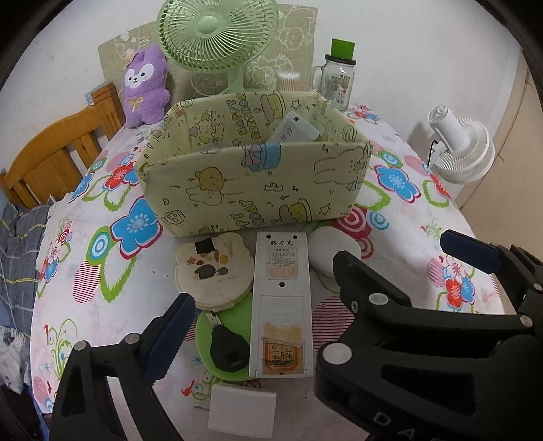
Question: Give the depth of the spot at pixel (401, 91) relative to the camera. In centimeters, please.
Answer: roughly 47.7 cm

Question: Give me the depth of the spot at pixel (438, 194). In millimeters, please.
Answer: roughly 268 mm

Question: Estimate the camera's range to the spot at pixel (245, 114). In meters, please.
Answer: roughly 0.240 m

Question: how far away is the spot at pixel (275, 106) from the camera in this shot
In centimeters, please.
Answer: roughly 23.7 cm

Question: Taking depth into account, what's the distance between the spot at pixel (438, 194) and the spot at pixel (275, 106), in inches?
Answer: roughly 11.7 in

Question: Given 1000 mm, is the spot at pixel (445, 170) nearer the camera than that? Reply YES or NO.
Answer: YES

